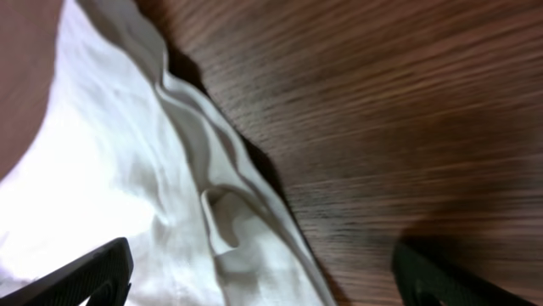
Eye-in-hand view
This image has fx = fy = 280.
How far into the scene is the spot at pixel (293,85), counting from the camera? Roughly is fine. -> I'd say 10 centimetres.
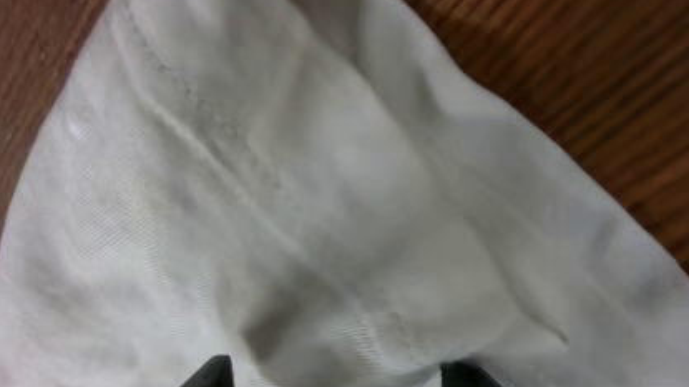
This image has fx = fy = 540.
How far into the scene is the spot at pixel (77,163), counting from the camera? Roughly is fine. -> I'd say 10 centimetres.
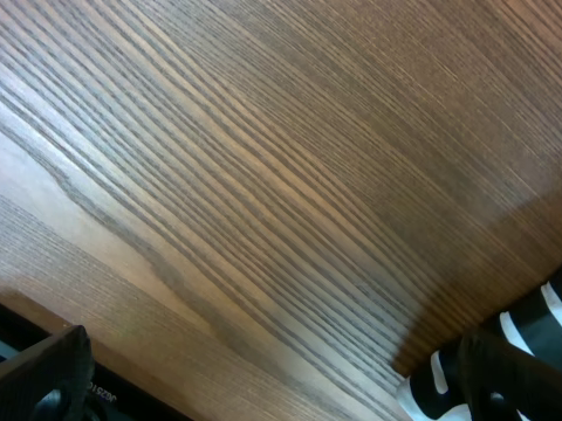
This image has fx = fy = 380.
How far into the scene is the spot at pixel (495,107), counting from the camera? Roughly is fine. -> I'd say 21 centimetres.
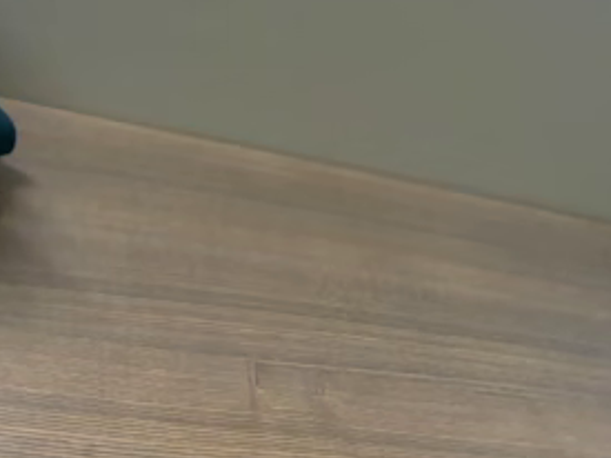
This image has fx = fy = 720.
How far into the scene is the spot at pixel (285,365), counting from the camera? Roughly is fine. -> I'd say 39 centimetres.
